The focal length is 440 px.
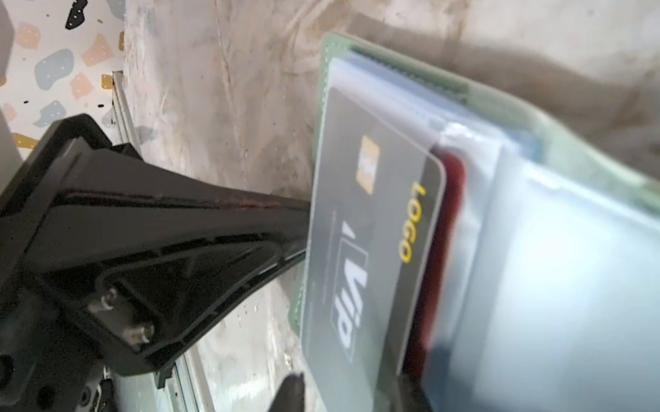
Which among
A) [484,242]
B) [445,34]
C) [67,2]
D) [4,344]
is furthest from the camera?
[67,2]

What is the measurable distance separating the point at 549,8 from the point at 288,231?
95 millimetres

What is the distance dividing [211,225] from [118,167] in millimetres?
42

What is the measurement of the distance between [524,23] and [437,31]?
2.4cm

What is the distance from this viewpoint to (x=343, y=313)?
0.12 m

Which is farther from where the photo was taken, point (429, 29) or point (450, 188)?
point (429, 29)

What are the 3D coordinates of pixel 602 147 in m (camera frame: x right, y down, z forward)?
(0.047, -0.010, 0.073)

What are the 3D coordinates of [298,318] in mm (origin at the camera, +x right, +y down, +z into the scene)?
(-12, 39, 177)

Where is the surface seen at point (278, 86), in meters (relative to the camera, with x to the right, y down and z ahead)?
(-0.021, -0.046, 0.177)

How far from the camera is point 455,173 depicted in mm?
82

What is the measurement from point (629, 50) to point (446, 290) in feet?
0.16

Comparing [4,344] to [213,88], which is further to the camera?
[213,88]

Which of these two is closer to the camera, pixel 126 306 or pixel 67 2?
pixel 126 306

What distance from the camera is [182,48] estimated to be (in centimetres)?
30.0

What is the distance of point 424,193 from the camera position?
0.09 m

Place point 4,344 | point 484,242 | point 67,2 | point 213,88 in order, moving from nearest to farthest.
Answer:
point 484,242 → point 4,344 → point 213,88 → point 67,2

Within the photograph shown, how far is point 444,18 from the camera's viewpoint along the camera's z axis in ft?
0.32

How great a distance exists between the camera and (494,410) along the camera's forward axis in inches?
3.16

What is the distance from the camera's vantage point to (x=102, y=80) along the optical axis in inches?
24.21

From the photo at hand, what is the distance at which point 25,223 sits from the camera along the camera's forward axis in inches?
5.36

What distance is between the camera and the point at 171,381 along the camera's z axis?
1.239 ft

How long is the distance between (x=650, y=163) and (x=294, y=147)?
0.397 ft
